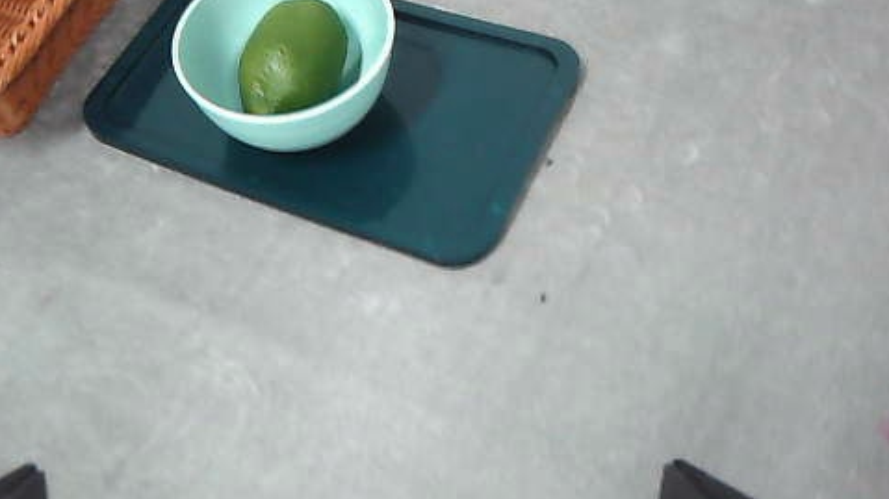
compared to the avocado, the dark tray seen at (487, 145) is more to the right in this shot.
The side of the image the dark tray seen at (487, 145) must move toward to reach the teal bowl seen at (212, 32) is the left.
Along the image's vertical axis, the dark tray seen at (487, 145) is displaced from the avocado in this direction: down.
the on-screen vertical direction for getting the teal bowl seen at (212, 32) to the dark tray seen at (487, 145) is down
